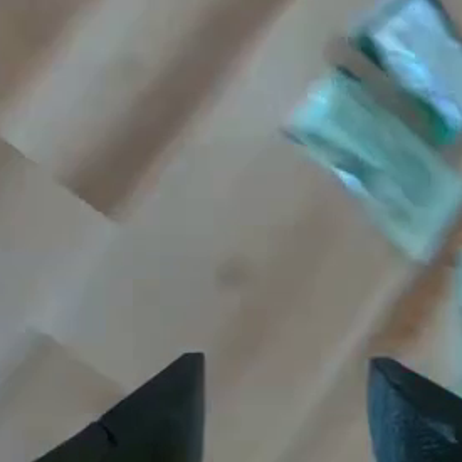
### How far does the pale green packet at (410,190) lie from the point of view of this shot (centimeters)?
18.5 centimeters.

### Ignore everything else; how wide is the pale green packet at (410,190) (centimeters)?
2.9 centimeters.

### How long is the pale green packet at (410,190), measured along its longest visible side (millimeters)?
66 millimeters.

